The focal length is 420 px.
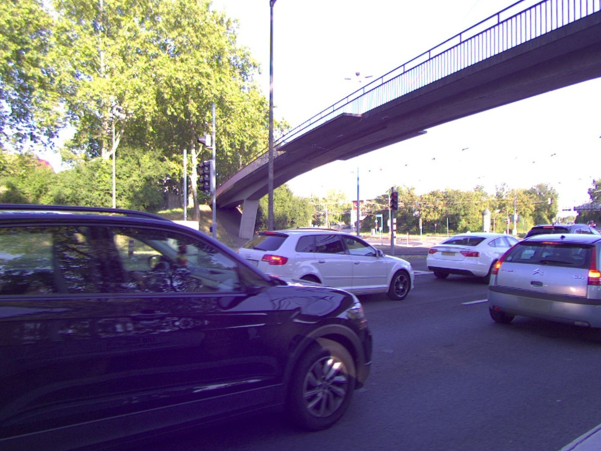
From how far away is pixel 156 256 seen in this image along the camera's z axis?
3800 millimetres

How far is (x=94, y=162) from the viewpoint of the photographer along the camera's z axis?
35944 mm

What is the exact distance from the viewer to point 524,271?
653 centimetres

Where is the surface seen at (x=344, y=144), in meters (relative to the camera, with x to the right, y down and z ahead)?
(2.49, -4.50, 24.76)

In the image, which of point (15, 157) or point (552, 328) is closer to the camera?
point (552, 328)

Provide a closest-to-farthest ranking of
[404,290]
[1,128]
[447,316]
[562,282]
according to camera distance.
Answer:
[562,282], [447,316], [404,290], [1,128]

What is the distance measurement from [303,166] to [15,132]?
25409 mm

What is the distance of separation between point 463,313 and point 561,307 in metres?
2.07

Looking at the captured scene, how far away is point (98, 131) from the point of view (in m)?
35.7

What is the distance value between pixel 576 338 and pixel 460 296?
3295 millimetres

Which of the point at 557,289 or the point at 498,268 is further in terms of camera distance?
the point at 498,268

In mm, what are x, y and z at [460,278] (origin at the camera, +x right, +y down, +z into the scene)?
(4756, 1528, 13001)

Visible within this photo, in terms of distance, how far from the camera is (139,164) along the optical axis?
1469 inches

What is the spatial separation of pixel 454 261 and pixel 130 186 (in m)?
32.9

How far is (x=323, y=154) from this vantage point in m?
27.4

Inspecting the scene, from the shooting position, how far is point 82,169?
118 feet

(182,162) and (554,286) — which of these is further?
(182,162)

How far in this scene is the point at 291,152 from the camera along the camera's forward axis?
28804mm

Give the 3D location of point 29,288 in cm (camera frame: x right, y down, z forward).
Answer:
(-217, 48, 324)

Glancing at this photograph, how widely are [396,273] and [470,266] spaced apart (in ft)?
12.2

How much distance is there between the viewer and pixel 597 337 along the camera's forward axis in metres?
6.11

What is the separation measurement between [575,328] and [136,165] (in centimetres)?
3845

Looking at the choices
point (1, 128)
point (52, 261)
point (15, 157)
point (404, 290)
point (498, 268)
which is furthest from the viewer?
point (1, 128)
